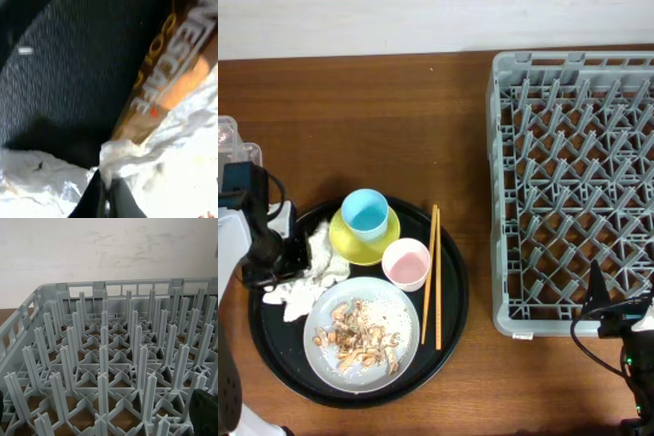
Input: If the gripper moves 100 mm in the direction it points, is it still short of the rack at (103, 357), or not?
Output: Yes.
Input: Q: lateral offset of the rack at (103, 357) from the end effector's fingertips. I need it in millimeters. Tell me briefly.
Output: 10 mm right.
